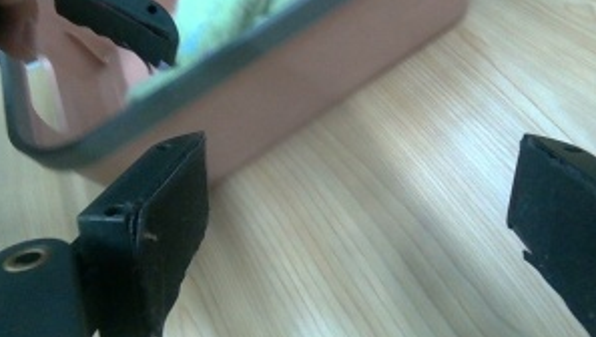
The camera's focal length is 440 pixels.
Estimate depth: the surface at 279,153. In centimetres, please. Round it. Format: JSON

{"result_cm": 26}

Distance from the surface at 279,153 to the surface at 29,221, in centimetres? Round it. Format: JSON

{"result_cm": 18}

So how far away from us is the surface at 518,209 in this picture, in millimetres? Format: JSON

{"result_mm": 95}

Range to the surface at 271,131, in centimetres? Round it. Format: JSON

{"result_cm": 25}

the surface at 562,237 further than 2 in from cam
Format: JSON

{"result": true}

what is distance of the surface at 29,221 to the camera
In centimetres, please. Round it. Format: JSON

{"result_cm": 30}

